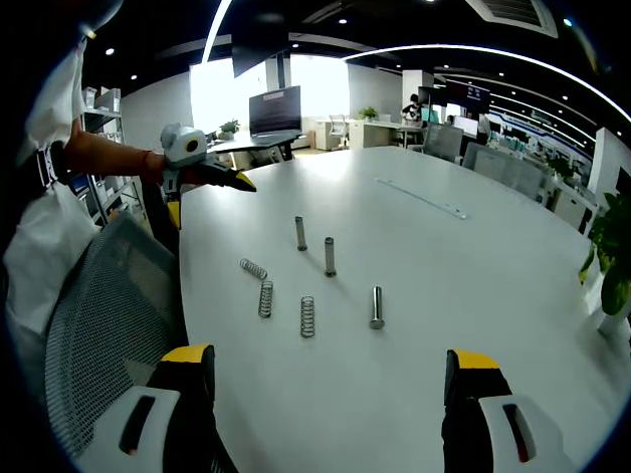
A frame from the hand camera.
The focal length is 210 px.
### How far does the camera sit from the surface at 277,231, in centimeters? A rough figure will do. Spell it out.
Forty centimetres

### How far does the camera sit from the pins at pixel 330,257, in centimeters? A rough figure will do. Spell it out.
Twenty-eight centimetres

### How far does the camera sit from the surface at 285,74, in centimeters? A rough figure will do. Spell it out.
Three hundred forty-six centimetres

### How far does the camera sit from the surface at 370,128, in centimeters? A rough figure will do. Spell it out.
Three hundred forty-five centimetres

### How far does the camera sit from the surface at 357,227, in centimeters? A rough figure will do. Spell it out.
Forty centimetres

### How far does the camera sit from the surface at 318,107, in centimeters? A rough figure will do. Spell it out.
Four hundred thirteen centimetres

